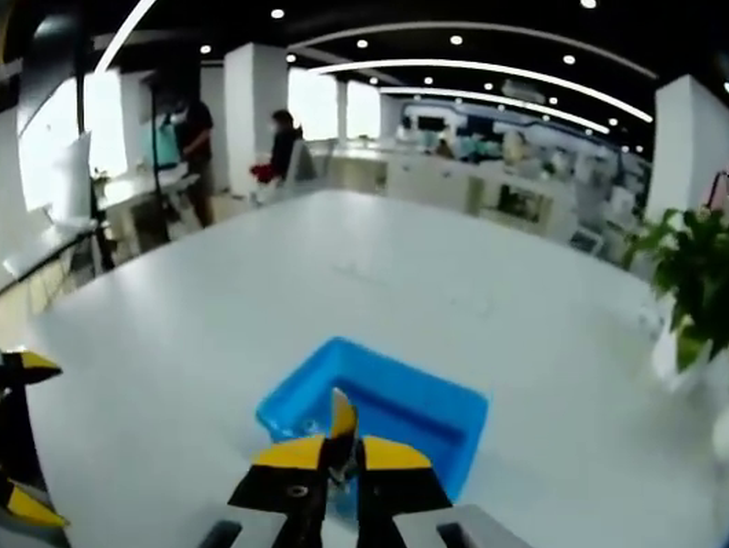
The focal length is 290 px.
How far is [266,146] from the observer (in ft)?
11.13

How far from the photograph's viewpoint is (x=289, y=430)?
237mm

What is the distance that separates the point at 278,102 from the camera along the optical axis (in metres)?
3.25

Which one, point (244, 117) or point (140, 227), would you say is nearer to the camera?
point (140, 227)

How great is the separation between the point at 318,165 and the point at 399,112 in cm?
430.4

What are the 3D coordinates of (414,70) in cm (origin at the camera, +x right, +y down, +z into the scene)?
(100.0, -375.0, 435.9)

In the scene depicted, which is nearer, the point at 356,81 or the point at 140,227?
the point at 140,227

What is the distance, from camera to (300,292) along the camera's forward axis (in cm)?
45.9

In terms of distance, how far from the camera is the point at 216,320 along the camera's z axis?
379mm

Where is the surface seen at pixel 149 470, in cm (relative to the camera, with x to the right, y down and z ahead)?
(-19.5, 18.0, 16.5)

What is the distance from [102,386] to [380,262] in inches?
20.37

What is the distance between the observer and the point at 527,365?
1.083ft

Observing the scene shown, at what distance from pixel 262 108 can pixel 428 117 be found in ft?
9.20

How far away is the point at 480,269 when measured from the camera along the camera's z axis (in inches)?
22.56

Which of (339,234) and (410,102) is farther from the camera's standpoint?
(410,102)

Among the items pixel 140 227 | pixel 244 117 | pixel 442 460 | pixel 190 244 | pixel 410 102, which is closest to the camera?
pixel 442 460

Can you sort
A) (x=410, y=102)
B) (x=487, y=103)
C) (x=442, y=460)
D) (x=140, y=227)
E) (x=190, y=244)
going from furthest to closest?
(x=410, y=102), (x=487, y=103), (x=140, y=227), (x=190, y=244), (x=442, y=460)

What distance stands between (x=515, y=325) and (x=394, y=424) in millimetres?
267

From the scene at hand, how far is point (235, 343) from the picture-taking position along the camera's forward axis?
0.34m

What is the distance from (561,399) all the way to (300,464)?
1.143 feet

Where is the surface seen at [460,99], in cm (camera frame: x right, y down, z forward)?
(190.4, -337.5, 468.8)

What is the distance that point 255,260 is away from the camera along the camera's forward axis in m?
0.55

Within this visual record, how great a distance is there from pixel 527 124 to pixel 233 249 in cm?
547.5
